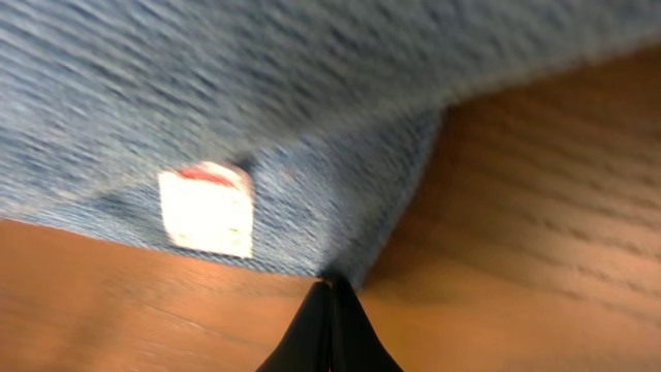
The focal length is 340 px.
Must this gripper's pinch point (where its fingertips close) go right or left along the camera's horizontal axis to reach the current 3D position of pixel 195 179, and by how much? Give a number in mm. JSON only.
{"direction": "left", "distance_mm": 31}

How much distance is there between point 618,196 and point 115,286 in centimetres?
14.7

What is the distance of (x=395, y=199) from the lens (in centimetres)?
7.7

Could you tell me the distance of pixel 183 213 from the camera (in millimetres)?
88

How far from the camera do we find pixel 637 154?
64mm

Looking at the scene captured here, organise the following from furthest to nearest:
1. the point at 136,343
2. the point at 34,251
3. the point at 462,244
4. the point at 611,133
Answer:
the point at 136,343 > the point at 34,251 > the point at 462,244 > the point at 611,133

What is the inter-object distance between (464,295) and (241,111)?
7.9 cm

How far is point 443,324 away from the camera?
10.6 centimetres

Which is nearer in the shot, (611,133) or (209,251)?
(611,133)

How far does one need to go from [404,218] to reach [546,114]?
36 millimetres

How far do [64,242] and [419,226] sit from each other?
4.21 inches

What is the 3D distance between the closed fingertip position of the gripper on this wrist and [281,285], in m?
0.017

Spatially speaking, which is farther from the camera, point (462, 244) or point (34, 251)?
point (34, 251)

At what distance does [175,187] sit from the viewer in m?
0.082

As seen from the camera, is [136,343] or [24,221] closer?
[24,221]

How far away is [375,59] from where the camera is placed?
0.184 ft

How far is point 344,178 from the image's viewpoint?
0.075m

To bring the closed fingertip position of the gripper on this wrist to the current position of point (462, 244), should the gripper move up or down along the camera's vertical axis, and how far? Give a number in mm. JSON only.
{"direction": "up", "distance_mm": 20}

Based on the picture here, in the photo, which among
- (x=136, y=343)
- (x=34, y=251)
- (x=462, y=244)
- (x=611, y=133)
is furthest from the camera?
(x=136, y=343)

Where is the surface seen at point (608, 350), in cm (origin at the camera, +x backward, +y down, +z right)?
(-10.4, 5.2, 8.8)

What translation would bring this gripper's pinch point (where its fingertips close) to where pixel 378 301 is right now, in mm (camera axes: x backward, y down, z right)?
(-8, 1, 16)

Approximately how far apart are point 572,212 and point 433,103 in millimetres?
43

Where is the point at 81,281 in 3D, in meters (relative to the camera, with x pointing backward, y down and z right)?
(-0.117, 0.034, -0.087)

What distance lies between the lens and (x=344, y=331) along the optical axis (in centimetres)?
6.6

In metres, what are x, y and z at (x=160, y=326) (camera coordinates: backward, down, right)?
(-0.130, 0.055, -0.065)

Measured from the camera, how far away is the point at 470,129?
65 millimetres

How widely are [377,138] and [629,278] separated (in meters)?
0.076
